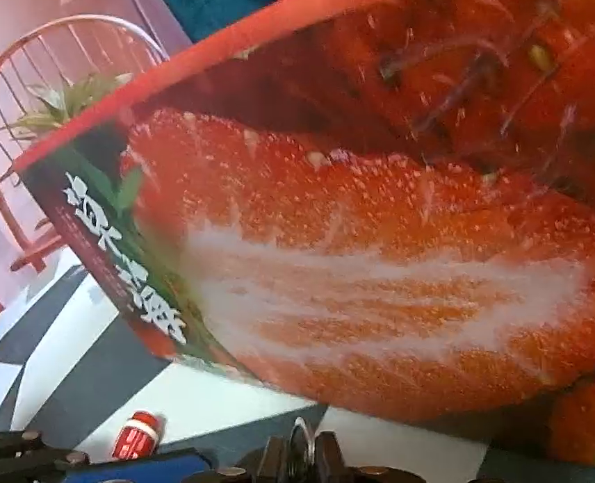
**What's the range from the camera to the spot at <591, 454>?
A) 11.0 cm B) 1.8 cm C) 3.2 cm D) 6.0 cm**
A) 11.0 cm

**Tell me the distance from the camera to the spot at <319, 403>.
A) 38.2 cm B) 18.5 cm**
B) 18.5 cm

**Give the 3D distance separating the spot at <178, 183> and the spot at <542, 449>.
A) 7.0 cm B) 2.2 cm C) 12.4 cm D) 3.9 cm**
C) 12.4 cm

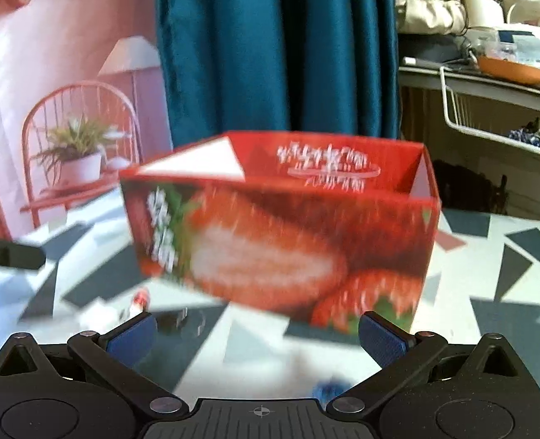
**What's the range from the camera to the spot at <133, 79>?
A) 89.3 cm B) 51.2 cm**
A) 89.3 cm

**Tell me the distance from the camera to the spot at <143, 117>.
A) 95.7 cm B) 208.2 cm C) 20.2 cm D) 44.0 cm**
A) 95.7 cm

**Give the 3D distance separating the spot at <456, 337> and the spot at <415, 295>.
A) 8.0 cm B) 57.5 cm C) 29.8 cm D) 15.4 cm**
A) 8.0 cm

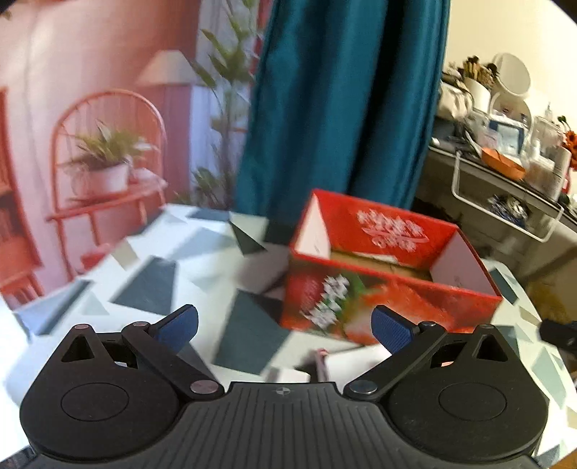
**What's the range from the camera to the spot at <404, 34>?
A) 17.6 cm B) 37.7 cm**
B) 37.7 cm

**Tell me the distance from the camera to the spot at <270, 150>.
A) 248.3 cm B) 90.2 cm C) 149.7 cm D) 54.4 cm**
D) 54.4 cm

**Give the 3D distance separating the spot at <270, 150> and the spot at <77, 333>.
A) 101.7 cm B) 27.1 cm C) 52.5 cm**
C) 52.5 cm

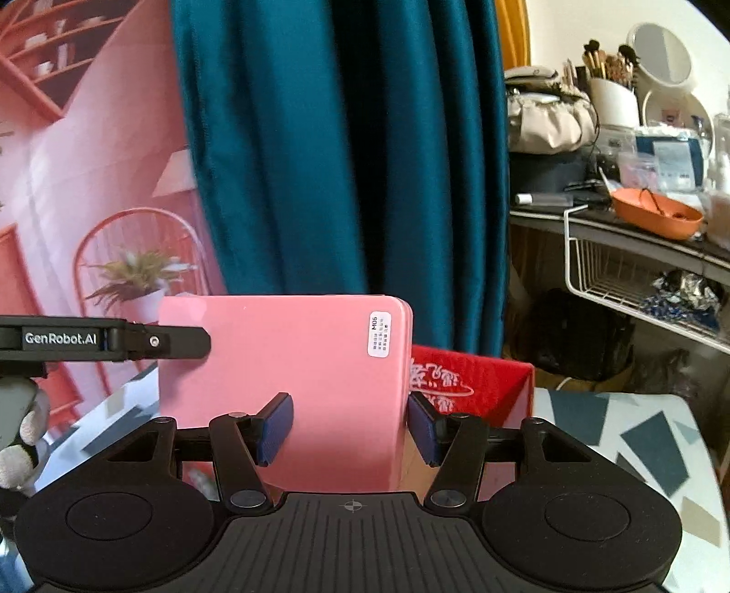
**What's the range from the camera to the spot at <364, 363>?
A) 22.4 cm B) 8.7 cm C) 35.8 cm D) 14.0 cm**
D) 14.0 cm

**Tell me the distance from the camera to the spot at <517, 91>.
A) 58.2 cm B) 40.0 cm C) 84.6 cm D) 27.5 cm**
B) 40.0 cm

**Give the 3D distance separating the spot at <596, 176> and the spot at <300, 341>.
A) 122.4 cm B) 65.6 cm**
B) 65.6 cm

